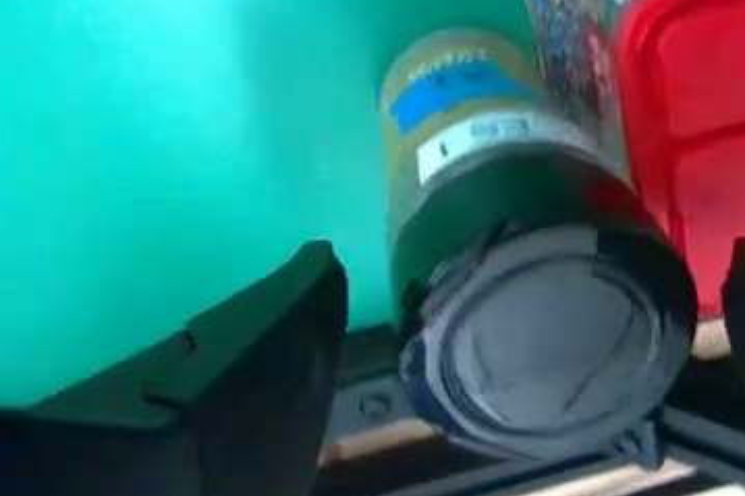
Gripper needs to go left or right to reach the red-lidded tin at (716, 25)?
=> right
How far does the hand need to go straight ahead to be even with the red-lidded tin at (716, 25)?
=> 0.4in
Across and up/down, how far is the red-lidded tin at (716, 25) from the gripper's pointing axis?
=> right: 1.1in, up: 1.5in
